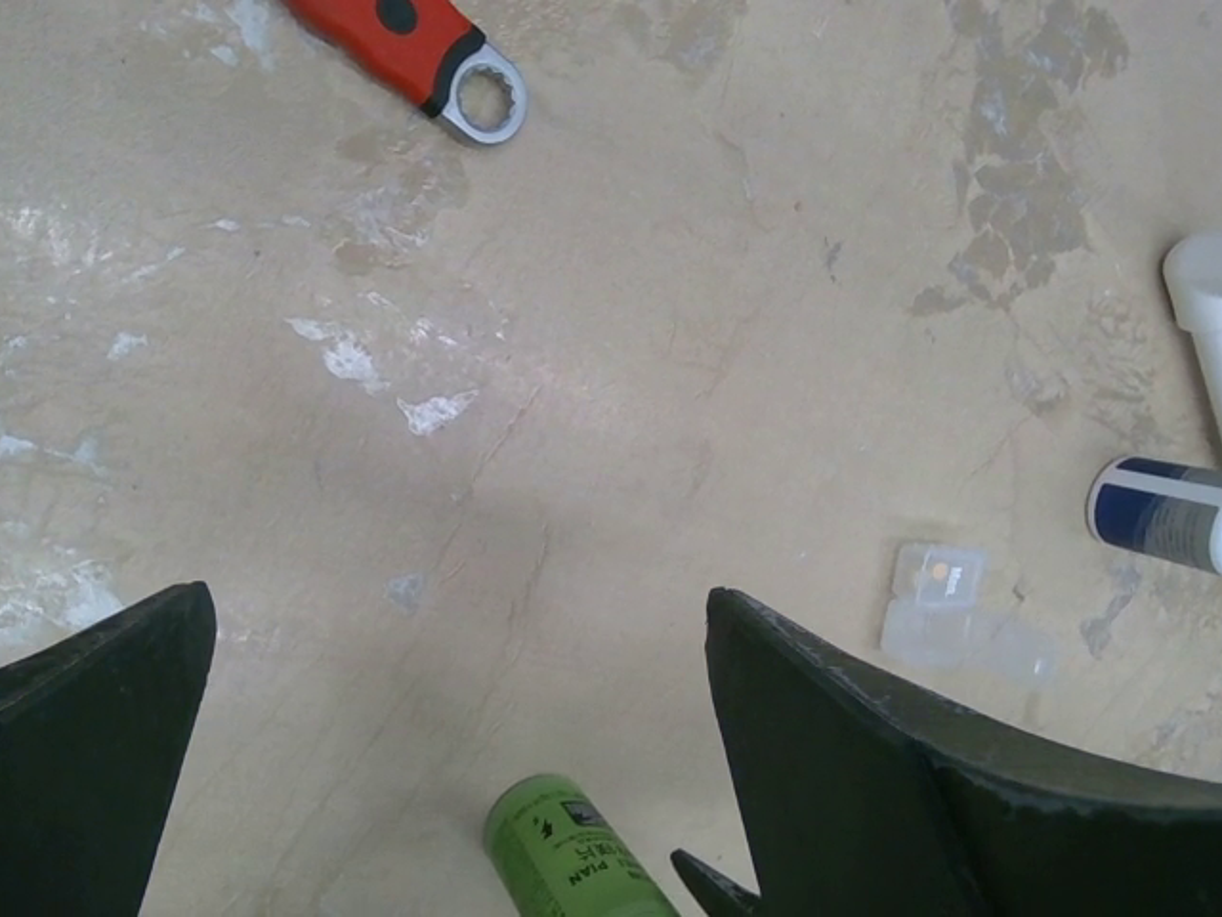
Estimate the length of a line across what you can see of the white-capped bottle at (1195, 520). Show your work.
Actual size ≈ 4.9 cm
Edges: (1187, 564), (1206, 469)
Size in pixels = sqrt((1206 - 1187)^2 + (564 - 469)^2) = 97 px
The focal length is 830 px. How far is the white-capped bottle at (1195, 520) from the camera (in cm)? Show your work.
Depth = focal length * actual size / size in pixels = 830 * 4.9 / 97 = 41.9 cm
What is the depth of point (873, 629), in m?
0.41
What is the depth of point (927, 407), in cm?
39.6
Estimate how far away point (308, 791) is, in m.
0.32
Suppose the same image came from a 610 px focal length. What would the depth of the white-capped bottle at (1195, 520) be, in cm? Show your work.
Depth = focal length * actual size / size in pixels = 610 * 4.9 / 97 = 30.8 cm
